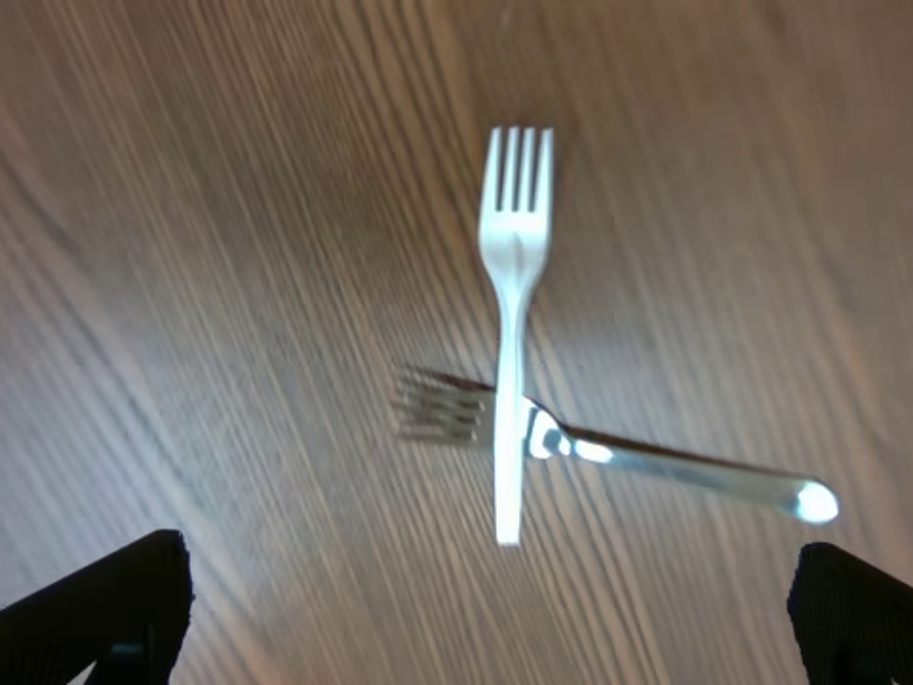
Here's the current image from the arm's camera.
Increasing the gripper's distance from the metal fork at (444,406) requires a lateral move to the right.
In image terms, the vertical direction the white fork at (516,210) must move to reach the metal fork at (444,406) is down.
